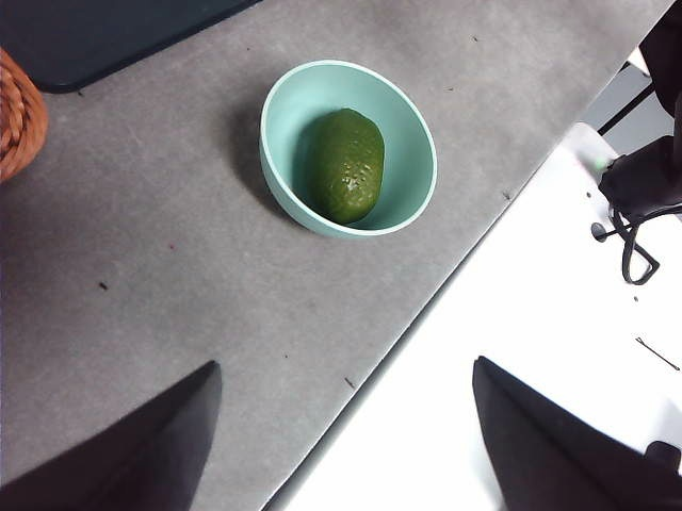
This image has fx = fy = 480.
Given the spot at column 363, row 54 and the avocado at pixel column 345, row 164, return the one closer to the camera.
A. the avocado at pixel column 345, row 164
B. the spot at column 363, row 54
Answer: A. the avocado at pixel column 345, row 164
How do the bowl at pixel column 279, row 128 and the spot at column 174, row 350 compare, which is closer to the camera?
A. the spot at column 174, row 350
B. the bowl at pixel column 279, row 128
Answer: A. the spot at column 174, row 350
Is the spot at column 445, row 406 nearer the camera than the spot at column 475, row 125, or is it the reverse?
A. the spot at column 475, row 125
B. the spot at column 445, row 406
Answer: B. the spot at column 445, row 406
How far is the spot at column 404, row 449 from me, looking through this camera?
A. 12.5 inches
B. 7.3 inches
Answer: A. 12.5 inches
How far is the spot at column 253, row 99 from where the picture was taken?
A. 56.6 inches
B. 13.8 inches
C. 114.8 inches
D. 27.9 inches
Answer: B. 13.8 inches
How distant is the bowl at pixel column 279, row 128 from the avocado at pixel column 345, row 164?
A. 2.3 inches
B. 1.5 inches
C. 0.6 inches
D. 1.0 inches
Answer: A. 2.3 inches
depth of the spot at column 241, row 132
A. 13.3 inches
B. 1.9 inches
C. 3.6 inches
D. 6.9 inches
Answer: A. 13.3 inches
